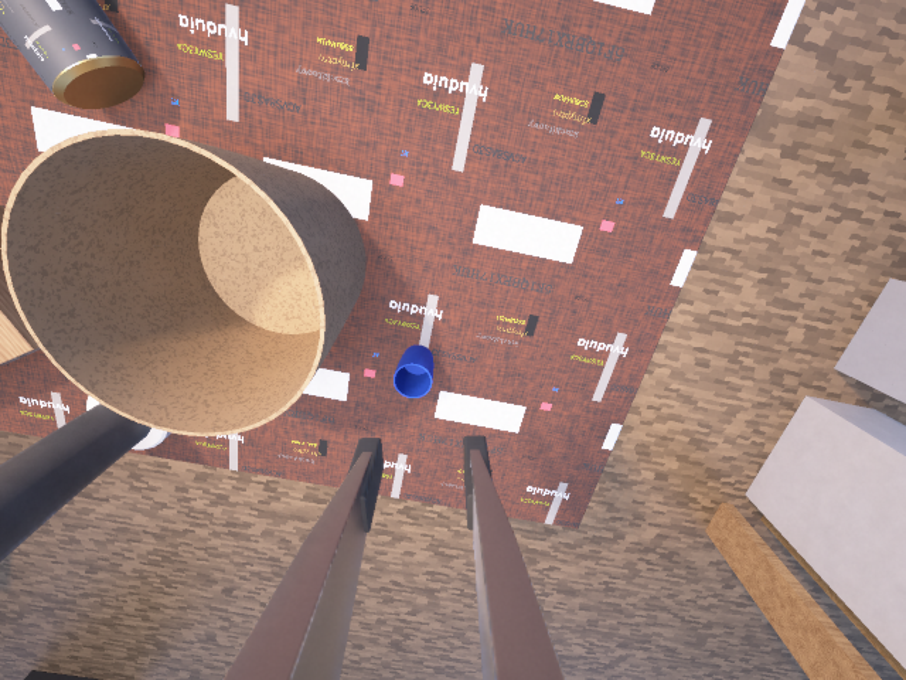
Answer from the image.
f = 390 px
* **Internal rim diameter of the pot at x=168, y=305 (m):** 0.18 metres
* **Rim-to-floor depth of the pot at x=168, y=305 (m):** 0.16 metres
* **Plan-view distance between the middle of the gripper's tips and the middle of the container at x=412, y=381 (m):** 0.09 metres
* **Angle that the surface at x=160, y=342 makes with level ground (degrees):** 86 degrees
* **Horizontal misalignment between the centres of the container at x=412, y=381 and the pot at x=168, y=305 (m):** 0.17 metres
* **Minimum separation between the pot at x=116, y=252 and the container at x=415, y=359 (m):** 0.07 metres
